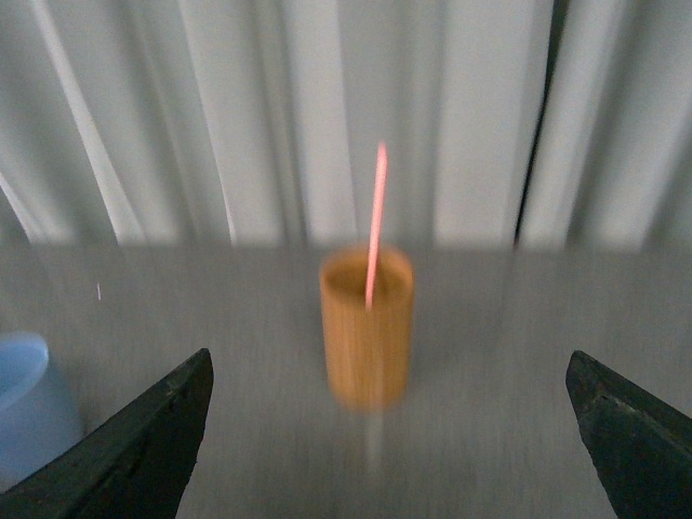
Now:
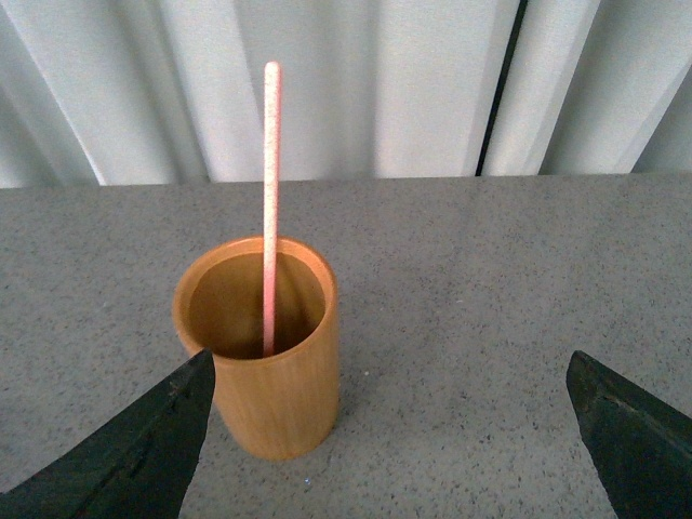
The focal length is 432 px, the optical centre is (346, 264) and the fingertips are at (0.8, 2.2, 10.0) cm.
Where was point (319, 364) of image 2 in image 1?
[398, 336]
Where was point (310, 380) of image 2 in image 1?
[392, 345]
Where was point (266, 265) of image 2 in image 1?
[369, 274]
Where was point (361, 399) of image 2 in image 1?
[423, 384]
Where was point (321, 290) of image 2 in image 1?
[405, 283]
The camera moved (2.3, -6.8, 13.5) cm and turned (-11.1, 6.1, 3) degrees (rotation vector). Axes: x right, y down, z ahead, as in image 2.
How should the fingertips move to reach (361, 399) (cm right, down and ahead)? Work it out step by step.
In image 1: (423, 384)
Lens distortion: small
With the camera's turn undone = (423, 384) rotated by (11.1, -6.1, -3) degrees = (378, 294)
Parallax in y = 294 - 399 = -105 px
Pixels from centre = 294 - 264 = 30 px
Depth = (focal length * move down - pixels from centre * move ahead) / parallax = (432 * (-6.8) - 30 * 13.5) / (-105) = (-2937.6 - 405) / (-105) = -3342.6 / (-105) = 31.8 cm
Right of the camera = (x - centre x) * depth / focal length = (361 - 346) * 31.8 / 432 = 1.1 cm
Down from the camera = (y - centre y) * depth / focal length = (399 - 264) * 31.8 / 432 = 9.9 cm
Offset = (right, down, depth) - fingertips = (1.1, 9.9, 31.8) - (0.8, 2.2, 10.0) = (0.3, 7.7, 21.8) cm
Would the fingertips close on that exact spot? no
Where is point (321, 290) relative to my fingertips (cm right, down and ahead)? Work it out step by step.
In image 1: (405, 283)
Lens distortion: small
With the camera's turn undone = (405, 283) rotated by (11.1, -6.1, -3) degrees = (358, 197)
Parallax in y = 197 - 290 = -93 px
Pixels from centre = 197 - 264 = -67 px
Depth = (focal length * move down - pixels from centre * move ahead) / parallax = (432 * (-6.8) - (-67) * 13.5) / (-93) = (-2937.6 - (-904.5)) / (-93) = -2033.1 / (-93) = 21.9 cm
Right of the camera = (x - centre x) * depth / focal length = (321 - 346) * 21.9 / 432 = -1.3 cm
Down from the camera = (y - centre y) * depth / focal length = (290 - 264) * 21.9 / 432 = 1.3 cm
Offset = (right, down, depth) - fingertips = (-1.3, 1.3, 21.9) - (0.8, 2.2, 10.0) = (-2.1, -0.9, 11.9) cm
Would the fingertips close on that exact spot? no
